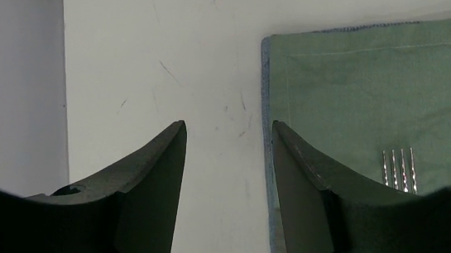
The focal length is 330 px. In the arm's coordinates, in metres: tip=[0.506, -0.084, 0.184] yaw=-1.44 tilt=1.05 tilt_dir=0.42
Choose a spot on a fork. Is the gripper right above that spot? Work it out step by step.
Fork: pixel (397, 170)
Where the gripper would land: (309, 124)
Gap right in the image ≈ 0.070 m
Gap up in the image ≈ -0.037 m
Image right, in the arm's axes = (cos(yaw), sin(yaw)) = (cos(-1.44), sin(-1.44)) = (0.130, -0.991)
Image up, in the arm's axes = (-sin(yaw), cos(yaw)) = (0.991, 0.130)
Move = gap right · image right + gap up · image up = 0.070 · (0.130, -0.991) + (-0.037) · (0.991, 0.130) = (-0.028, -0.074) m
Goal = tip + move = (0.506, -0.084) + (-0.028, -0.074) = (0.478, -0.158) m
Length of the move = √((-0.028)² + (-0.074)²) = 0.079 m
Lined up (within 0.02 m)? 0.079 ≥ 0.02, so no
